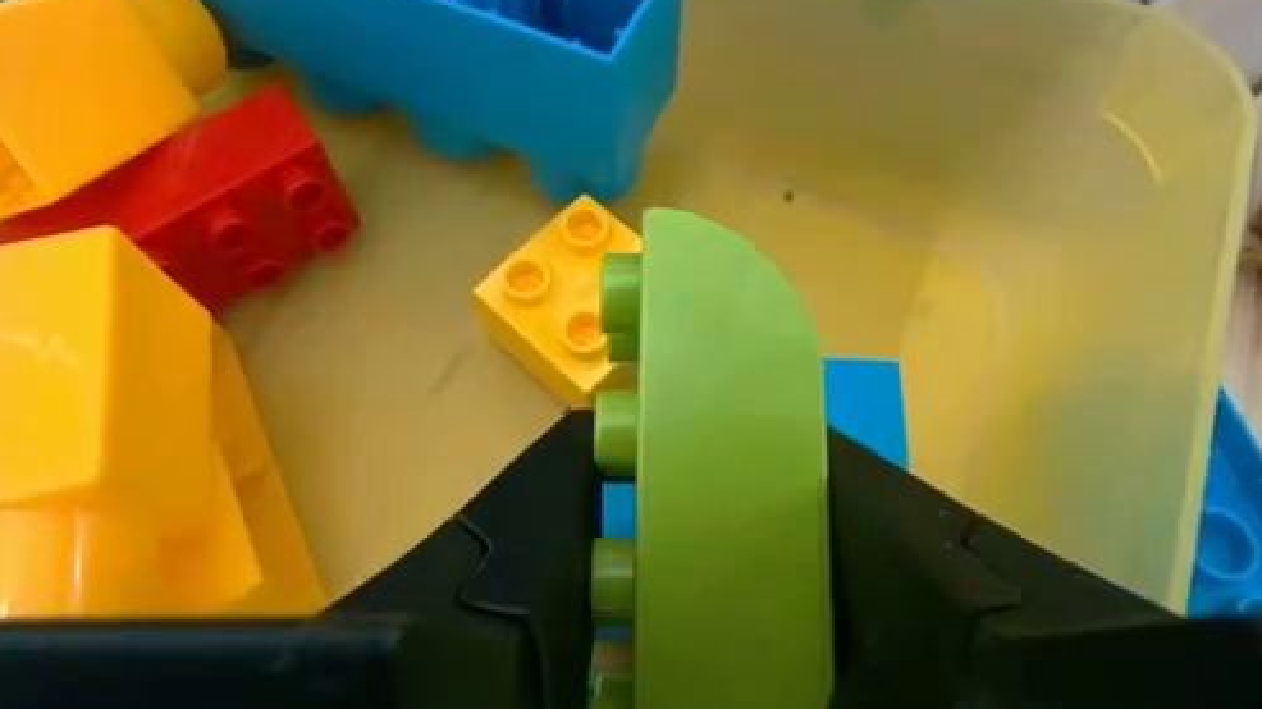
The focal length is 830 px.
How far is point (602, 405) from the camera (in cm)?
9.0
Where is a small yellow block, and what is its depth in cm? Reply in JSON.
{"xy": [541, 290], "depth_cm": 16.1}
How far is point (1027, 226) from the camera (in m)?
0.176
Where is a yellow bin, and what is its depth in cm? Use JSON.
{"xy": [961, 131], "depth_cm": 16.7}
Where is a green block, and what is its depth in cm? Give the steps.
Location: (733, 638)
Edges: (634, 488), (824, 483)
Span in the image = √((824 - 634)² + (488 - 483)²) = 190 px
Physical span ≈ 1.9 cm
Depth = focal length × physical span / span in the image = 830 × 1.9 / 190 = 8.3 cm
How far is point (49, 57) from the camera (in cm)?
14.7
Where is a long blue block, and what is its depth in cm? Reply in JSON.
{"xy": [454, 3], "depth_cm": 14.8}
